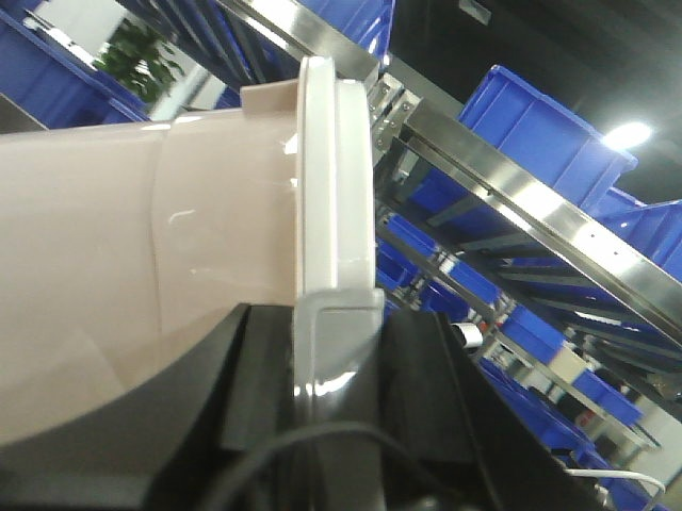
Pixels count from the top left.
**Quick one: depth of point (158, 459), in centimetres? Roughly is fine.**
Point (158, 459) sits about 6 centimetres away.

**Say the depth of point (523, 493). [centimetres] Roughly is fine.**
Depth: 7 centimetres.

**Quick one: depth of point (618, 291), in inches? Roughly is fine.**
About 40 inches from the camera.

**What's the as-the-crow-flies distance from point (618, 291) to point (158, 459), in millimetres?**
About 1111 millimetres apart.

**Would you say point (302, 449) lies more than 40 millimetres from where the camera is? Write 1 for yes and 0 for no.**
1

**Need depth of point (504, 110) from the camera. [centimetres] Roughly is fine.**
Close to 106 centimetres.

